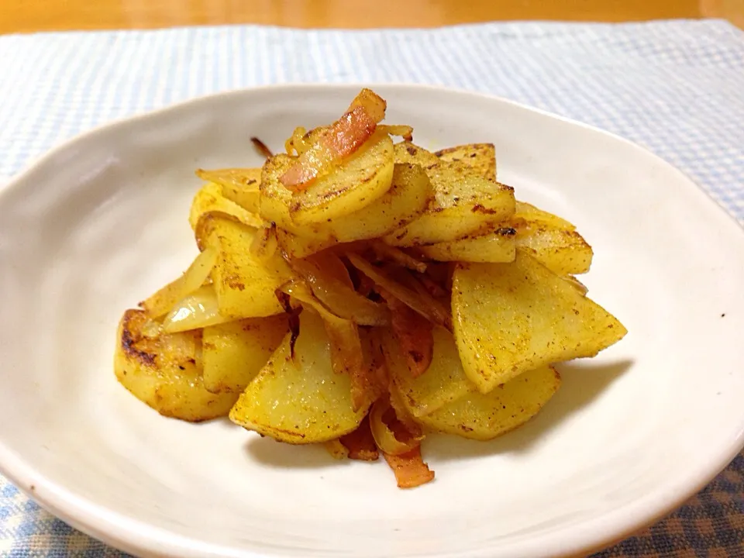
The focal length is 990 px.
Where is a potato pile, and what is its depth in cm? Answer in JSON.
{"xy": [366, 298], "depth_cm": 25.7}
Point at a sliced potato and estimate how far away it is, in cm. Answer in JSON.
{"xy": [523, 320], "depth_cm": 24.7}
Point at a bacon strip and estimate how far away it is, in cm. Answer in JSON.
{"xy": [330, 148], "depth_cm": 24.8}
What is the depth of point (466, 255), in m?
0.248
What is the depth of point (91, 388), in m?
0.262
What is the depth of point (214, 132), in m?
0.342
